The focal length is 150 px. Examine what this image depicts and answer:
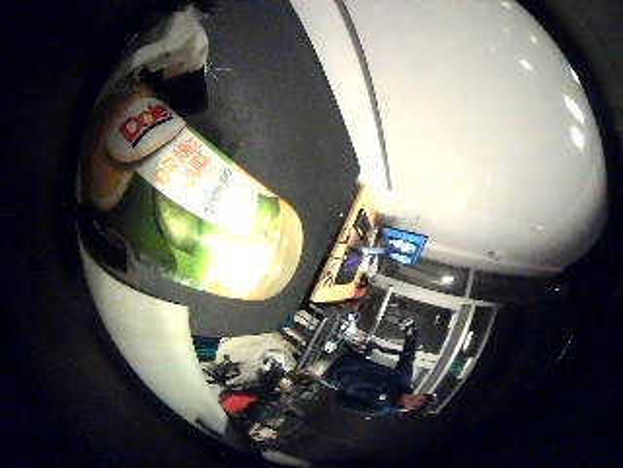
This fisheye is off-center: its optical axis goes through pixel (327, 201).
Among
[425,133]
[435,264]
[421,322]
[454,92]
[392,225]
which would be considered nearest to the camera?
[454,92]

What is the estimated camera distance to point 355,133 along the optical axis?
2.096 feet

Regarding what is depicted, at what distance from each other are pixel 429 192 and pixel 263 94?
84.1 cm

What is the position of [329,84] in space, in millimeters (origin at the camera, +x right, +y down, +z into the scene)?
(-27, -421, 481)

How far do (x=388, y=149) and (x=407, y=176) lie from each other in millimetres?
192

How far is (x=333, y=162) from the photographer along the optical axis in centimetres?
56.3

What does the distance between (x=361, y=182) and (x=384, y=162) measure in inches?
10.49

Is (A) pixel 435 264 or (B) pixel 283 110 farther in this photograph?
(A) pixel 435 264

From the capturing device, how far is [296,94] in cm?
37.6

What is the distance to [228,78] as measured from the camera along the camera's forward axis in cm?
21.8

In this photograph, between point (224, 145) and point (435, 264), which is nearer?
point (224, 145)

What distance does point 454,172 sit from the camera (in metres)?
0.54

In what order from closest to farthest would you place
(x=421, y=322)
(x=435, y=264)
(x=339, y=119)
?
(x=339, y=119) < (x=435, y=264) < (x=421, y=322)

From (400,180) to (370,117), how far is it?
1.300 ft

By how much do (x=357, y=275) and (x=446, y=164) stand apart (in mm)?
953

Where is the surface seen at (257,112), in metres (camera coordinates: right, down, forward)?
(-0.186, -0.199, 0.296)

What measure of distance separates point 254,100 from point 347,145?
42.4 cm

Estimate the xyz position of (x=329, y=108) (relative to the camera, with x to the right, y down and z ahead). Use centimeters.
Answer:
(-2.7, -32.8, 50.5)

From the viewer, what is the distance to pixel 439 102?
358 mm

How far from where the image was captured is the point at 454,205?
70.9 centimetres

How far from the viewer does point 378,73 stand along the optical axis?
378 millimetres

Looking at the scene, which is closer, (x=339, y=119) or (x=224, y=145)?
(x=224, y=145)

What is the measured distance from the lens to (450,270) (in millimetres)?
1596
